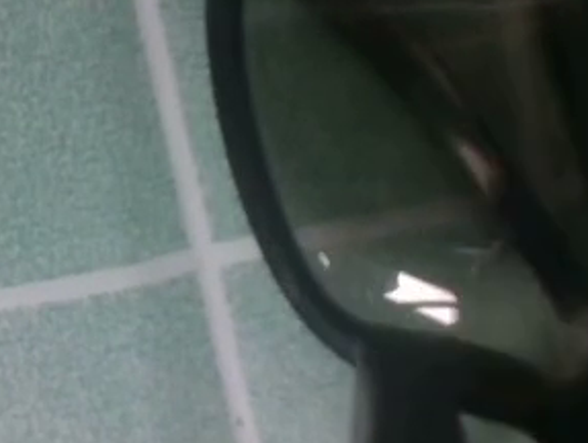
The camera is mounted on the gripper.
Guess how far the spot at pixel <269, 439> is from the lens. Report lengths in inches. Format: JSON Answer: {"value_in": 6.1}
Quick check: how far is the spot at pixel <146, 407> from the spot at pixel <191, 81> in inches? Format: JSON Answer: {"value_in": 1.6}
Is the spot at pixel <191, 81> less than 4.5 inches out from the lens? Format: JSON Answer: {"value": false}
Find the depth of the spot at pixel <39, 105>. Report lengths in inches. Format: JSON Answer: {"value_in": 5.8}
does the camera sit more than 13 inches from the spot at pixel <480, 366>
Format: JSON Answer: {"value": false}
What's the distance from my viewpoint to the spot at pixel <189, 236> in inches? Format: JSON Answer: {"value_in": 5.9}
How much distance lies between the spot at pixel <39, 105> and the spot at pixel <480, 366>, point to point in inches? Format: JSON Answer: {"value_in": 2.4}
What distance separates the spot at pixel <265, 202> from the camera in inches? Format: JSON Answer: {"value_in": 5.9}
